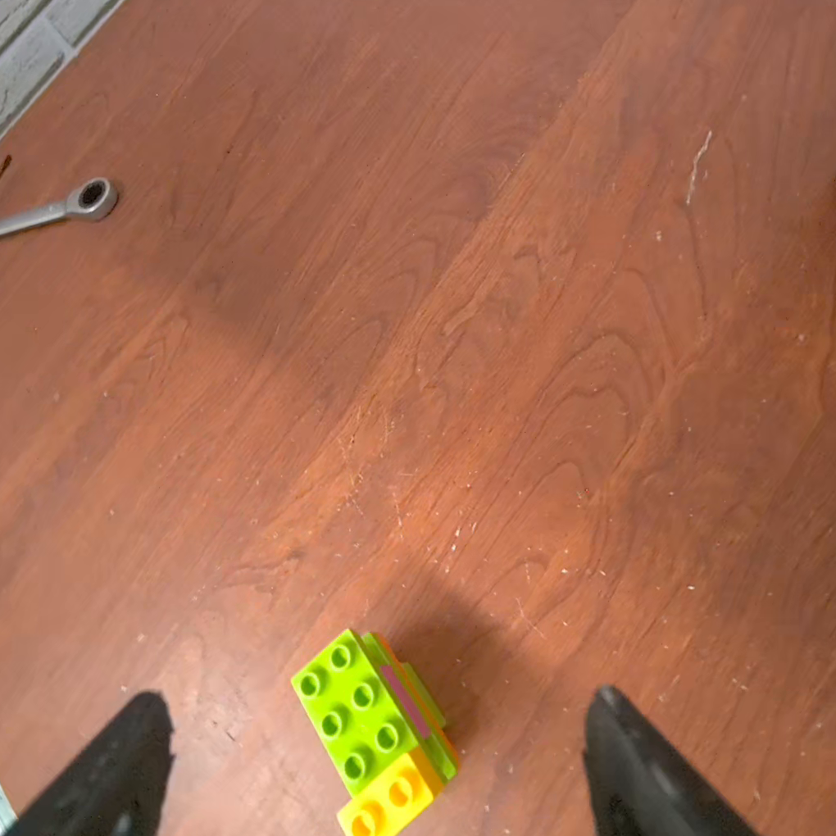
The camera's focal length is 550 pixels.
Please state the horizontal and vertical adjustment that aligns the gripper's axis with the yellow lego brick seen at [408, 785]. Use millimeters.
Right 9 millimeters, then down 107 millimeters
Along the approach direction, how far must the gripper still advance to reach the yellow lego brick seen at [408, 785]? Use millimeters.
Roughly 55 millimeters
